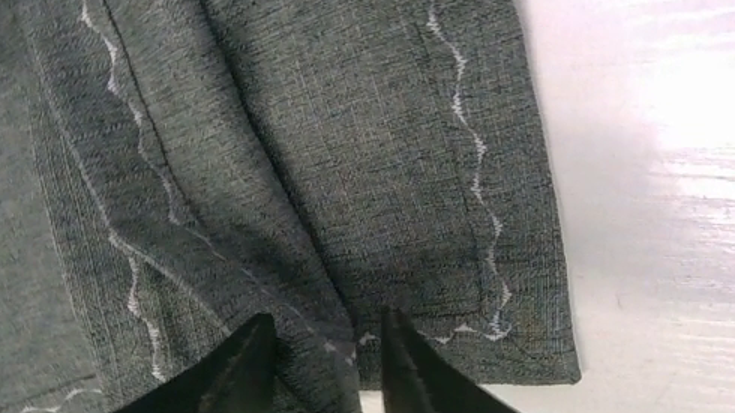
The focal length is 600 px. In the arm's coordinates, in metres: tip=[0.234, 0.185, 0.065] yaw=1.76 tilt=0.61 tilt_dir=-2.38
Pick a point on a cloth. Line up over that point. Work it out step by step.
Cloth: at (213, 107)
Where the gripper would land: (375, 266)
Error right in the image ~ -0.044 m
Error up in the image ~ 0.048 m
Image right, in the arm's axes = (cos(yaw), sin(yaw)) = (cos(1.76), sin(1.76)) = (-0.188, 0.982)
Image up, in the arm's axes = (-sin(yaw), cos(yaw)) = (-0.982, -0.188)
Move = error right * image right + error up * image up = -0.044 * (-0.188, 0.982) + 0.048 * (-0.982, -0.188) = (-0.039, -0.052) m
New position = tip + move = (0.234, 0.185) + (-0.039, -0.052) = (0.195, 0.133) m
Length of the move = sqrt((-0.039)**2 + (-0.052)**2) = 0.065 m
Lined up to begin with (within 0.02 m)? 0.065 >= 0.02, so no
